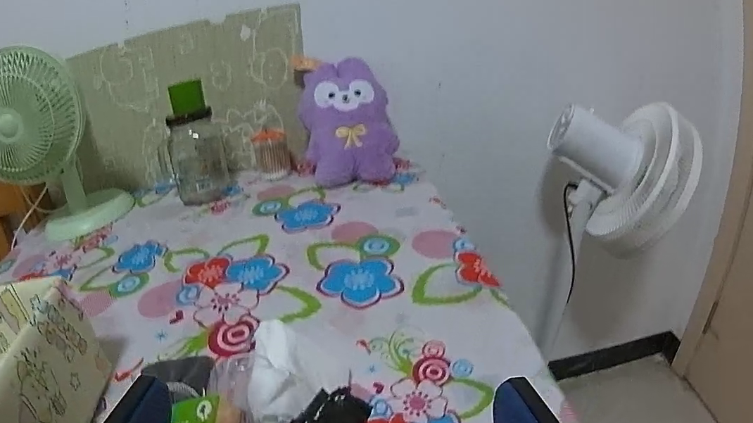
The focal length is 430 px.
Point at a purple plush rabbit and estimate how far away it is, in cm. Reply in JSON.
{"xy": [344, 115], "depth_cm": 61.3}
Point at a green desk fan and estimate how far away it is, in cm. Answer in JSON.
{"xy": [24, 115], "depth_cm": 46.7}
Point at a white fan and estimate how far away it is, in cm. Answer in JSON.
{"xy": [637, 169], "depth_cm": 56.4}
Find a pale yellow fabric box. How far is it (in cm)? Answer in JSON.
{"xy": [32, 347], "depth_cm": 22.5}
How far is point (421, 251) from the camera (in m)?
0.445
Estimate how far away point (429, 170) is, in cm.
78.7
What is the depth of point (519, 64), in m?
0.685
